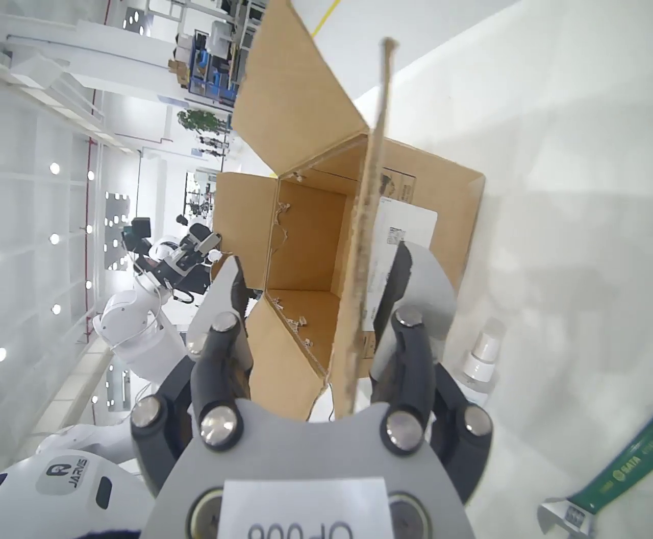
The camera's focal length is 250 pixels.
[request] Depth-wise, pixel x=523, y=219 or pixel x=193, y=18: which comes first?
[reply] pixel x=523, y=219
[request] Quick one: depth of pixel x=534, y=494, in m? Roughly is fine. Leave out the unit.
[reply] 0.2
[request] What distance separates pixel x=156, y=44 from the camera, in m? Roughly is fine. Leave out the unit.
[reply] 4.3
